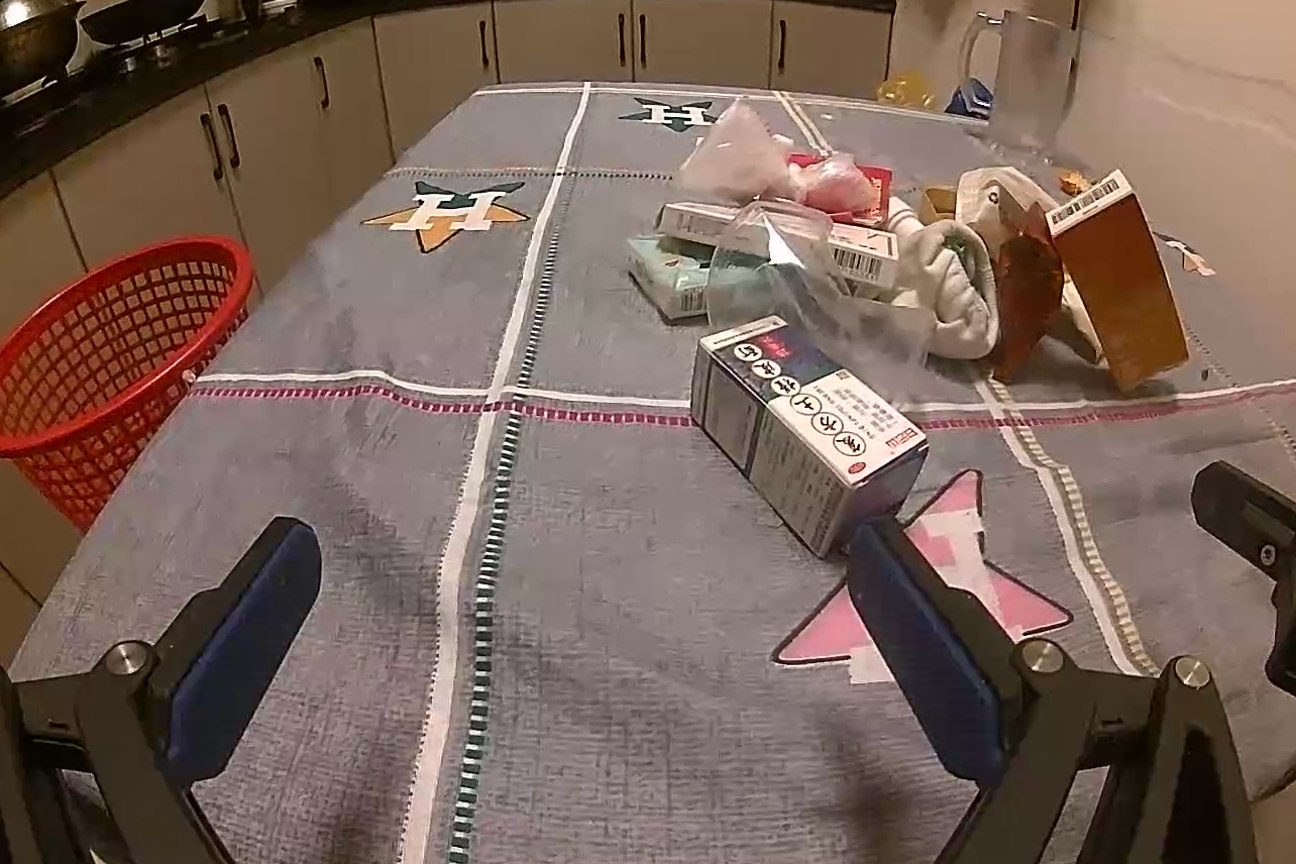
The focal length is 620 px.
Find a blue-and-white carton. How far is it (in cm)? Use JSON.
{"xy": [803, 432], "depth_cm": 16.5}
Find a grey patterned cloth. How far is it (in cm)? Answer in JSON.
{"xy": [410, 478], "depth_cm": 19.6}
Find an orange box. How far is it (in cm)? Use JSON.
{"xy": [1114, 282], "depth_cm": 19.5}
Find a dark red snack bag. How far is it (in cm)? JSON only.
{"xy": [1024, 287], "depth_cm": 22.0}
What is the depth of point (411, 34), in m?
1.507
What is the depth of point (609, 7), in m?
1.426
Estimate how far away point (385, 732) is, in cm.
12.5
